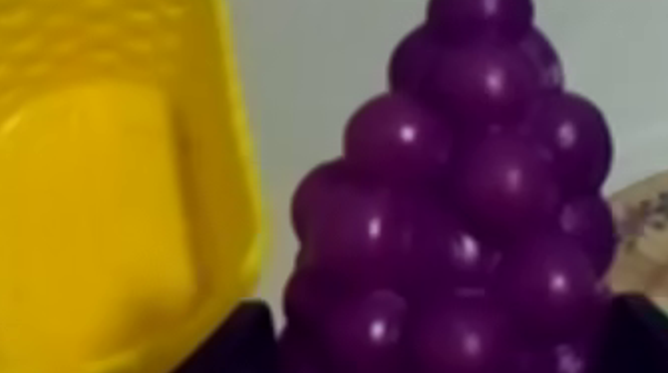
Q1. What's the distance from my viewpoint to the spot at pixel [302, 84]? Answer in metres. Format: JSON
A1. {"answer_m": 0.493}

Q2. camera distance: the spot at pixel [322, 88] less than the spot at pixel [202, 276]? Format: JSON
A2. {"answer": false}

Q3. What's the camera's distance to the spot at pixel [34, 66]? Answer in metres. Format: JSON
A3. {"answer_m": 0.452}

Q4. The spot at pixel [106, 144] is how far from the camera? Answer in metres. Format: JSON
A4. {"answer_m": 0.462}

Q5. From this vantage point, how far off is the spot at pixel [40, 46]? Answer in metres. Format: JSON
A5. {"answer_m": 0.441}

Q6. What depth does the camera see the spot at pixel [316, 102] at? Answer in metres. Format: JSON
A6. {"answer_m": 0.487}

